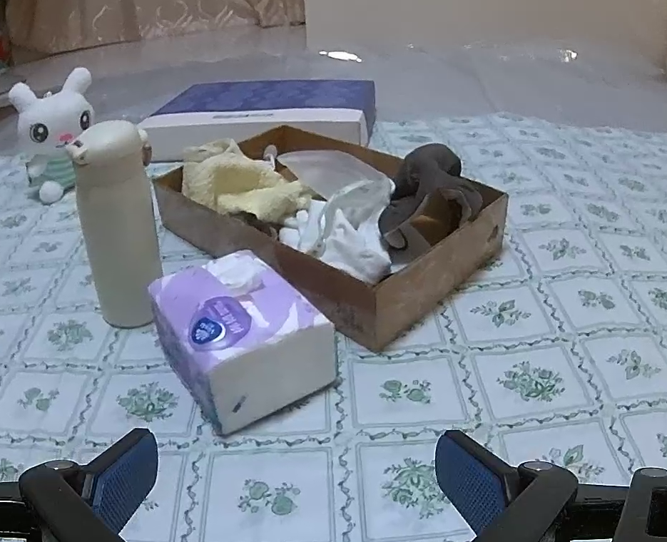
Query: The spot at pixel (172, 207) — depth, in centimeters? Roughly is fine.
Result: 57 cm
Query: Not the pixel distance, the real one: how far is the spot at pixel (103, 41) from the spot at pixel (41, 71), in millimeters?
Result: 400 mm
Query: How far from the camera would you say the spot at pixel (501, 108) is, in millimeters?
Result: 945 mm
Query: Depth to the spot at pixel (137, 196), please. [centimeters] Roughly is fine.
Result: 41 cm
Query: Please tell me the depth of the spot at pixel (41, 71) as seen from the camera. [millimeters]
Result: 1771 mm
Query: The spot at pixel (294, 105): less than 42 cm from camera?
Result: no
